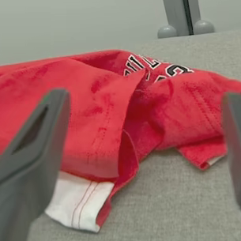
How much more distant from the viewpoint is the point at x=92, y=110 than the point at x=51, y=118? A rough figure will do.
Answer: 15 centimetres
How much distance separates the camera from the point at x=177, y=4? A rough figure will do.
Answer: 70 centimetres
Does the point at x=29, y=155 fall at a range of less than 15 centimetres from the camera?
Answer: Yes
How much distance lies between the point at x=29, y=155 and the point at x=177, y=4, point to point? A rough figure will do.
Answer: 66 centimetres
